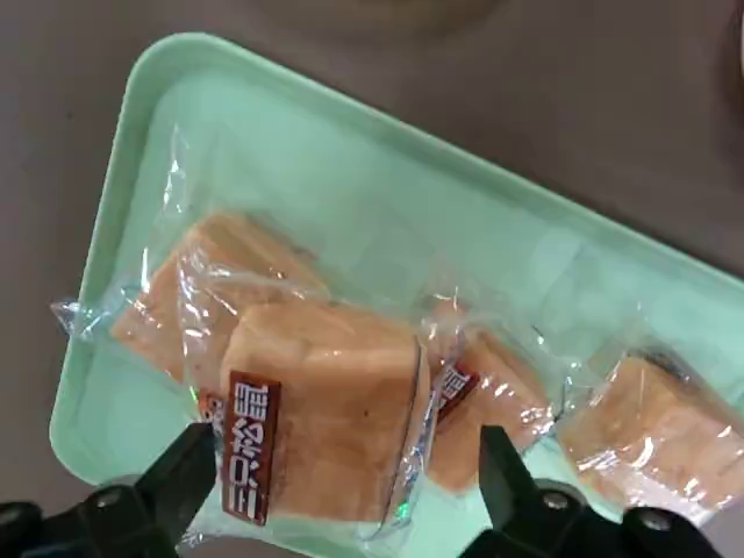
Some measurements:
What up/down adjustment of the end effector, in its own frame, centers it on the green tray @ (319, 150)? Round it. up: 0.11 metres
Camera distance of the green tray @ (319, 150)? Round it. 0.22 metres
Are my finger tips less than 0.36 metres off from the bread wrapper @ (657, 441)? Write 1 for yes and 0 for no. 1
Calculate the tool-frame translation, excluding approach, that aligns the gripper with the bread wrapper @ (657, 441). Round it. right: 0.15 metres, down: 0.03 metres
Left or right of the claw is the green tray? left
